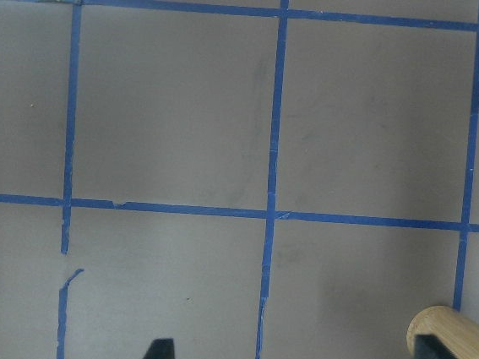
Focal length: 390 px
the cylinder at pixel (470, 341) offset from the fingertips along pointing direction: 21.5 centimeters
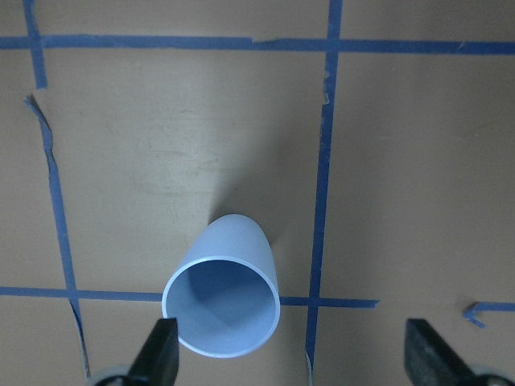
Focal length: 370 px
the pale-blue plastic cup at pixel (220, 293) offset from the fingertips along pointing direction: 14.2 centimeters
